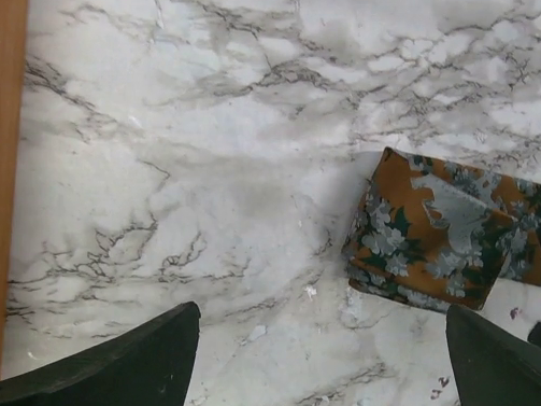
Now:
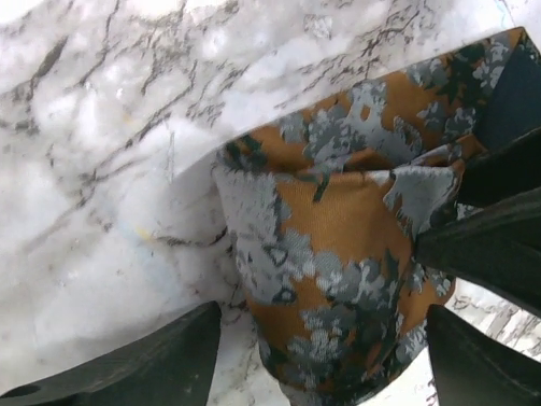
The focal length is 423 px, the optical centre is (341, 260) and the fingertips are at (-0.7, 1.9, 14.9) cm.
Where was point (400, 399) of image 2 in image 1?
[420, 372]
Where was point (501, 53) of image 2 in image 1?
out of view
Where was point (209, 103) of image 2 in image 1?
[419, 138]
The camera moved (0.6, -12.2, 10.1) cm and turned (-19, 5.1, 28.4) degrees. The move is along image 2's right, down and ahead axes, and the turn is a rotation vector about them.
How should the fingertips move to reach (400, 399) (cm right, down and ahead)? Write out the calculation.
In image 1: (420, 372)
Lens distortion: small
With the camera's turn undone = (420, 372) rotated by (19, -5.1, -28.4) degrees = (390, 194)
Disparity in y = 194 - 399 = -205 px
Pixels from centre = 194 - 260 = -66 px
Depth = (focal length * move down - pixels from centre * move ahead) / disparity = (423 * (-12.2) - (-66) * 10.1) / (-205) = (-5160.6 - (-666.6)) / (-205) = -4494 / (-205) = 21.9 cm
Right of the camera = (x - centre x) * depth / focal length = (400 - 341) * 21.9 / 423 = 3.1 cm
Down from the camera = (y - centre y) * depth / focal length = (399 - 260) * 21.9 / 423 = 7.2 cm
From the fingertips = (right, down, depth) - fingertips = (3.1, 7.2, 21.9) - (-0.7, 1.9, 14.9) = (3.8, 5.3, 7.0) cm
Between the fingers? no
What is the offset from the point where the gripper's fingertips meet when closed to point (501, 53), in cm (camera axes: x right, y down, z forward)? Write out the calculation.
In image 1: out of view, so can't triangulate
Depth ~ 18.8 cm
Right of the camera = (x - centre x) * depth / focal length = (501 - 341) * 18.8 / 423 = 7.1 cm
Down from the camera = (y - centre y) * depth / focal length = (53 - 260) * 18.8 / 423 = -9.2 cm
From the fingertips = (right, down, depth) - fingertips = (7.1, -9.2, 18.8) - (-0.7, 1.9, 14.9) = (7.8, -11.1, 3.9) cm
Between the fingers? no
